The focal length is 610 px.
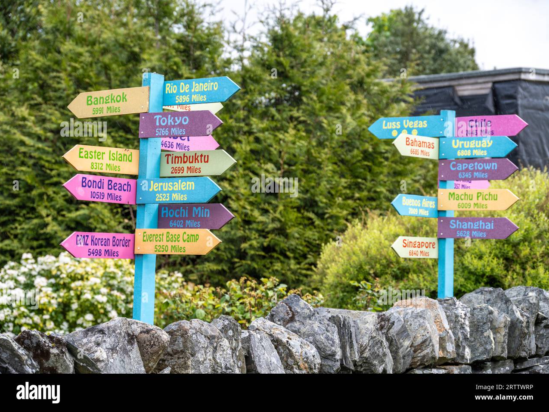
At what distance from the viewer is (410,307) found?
392 cm

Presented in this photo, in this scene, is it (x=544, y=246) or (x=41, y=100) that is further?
(x=41, y=100)

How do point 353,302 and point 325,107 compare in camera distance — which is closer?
point 353,302

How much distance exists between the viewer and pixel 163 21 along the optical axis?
10.2m

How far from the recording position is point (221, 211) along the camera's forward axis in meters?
3.65

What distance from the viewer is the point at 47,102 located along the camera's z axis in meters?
9.79

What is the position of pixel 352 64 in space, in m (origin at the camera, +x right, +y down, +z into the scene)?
(1.34, -2.44, 10.52)

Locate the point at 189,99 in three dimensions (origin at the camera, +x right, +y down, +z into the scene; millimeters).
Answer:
(-525, -654, 3752)

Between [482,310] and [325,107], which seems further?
[325,107]

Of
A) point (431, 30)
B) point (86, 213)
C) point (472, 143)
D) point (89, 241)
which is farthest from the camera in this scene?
point (431, 30)

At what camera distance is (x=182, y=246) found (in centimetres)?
366

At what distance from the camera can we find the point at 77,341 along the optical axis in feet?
8.46

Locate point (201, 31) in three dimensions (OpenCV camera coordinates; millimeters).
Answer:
(-1138, -2715, 9469)

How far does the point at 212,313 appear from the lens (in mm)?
5895

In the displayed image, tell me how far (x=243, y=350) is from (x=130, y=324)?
0.58 meters

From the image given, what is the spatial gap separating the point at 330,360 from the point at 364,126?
6.72 metres

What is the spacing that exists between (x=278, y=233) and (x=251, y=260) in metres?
0.55

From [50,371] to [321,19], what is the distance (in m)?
9.38

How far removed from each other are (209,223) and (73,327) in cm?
387

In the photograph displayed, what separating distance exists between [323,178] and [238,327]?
613 centimetres

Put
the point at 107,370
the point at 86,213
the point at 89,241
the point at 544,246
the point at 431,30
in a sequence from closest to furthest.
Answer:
the point at 107,370 → the point at 89,241 → the point at 544,246 → the point at 86,213 → the point at 431,30

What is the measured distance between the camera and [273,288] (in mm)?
6648

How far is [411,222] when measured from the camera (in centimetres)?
702
